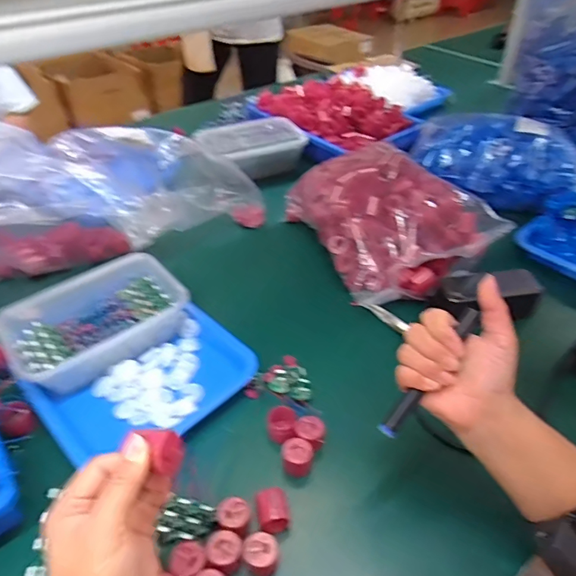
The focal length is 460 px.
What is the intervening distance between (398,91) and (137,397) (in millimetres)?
1246

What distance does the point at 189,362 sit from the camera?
59.2 cm

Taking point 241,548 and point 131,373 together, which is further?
point 131,373

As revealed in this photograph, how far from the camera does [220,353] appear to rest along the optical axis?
60.6 centimetres

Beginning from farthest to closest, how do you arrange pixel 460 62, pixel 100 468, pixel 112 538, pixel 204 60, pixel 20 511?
1. pixel 204 60
2. pixel 460 62
3. pixel 20 511
4. pixel 100 468
5. pixel 112 538

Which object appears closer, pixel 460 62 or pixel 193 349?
pixel 193 349

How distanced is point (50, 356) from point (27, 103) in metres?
0.886

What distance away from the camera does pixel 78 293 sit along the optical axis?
648mm

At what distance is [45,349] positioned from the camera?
1.817 feet

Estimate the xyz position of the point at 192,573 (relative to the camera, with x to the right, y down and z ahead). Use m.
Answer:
(-0.081, 0.241, 0.389)

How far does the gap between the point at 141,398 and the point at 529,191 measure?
74.0 centimetres

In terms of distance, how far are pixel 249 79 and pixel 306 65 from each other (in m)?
0.568

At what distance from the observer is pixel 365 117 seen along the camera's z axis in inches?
40.91

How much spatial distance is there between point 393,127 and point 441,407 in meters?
0.824

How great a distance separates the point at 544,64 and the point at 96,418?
1.109 metres

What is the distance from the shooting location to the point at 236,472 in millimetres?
497

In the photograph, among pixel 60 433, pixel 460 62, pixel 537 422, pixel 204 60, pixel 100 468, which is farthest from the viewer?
pixel 204 60

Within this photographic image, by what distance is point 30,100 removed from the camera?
114.6cm

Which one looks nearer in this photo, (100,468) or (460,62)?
(100,468)

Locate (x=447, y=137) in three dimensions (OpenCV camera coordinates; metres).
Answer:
(0.303, -0.285, 0.875)

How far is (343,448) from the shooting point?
0.506 m

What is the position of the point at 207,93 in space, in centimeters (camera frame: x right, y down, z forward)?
(-42.3, -102.7, 243.6)

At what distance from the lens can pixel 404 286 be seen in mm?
658
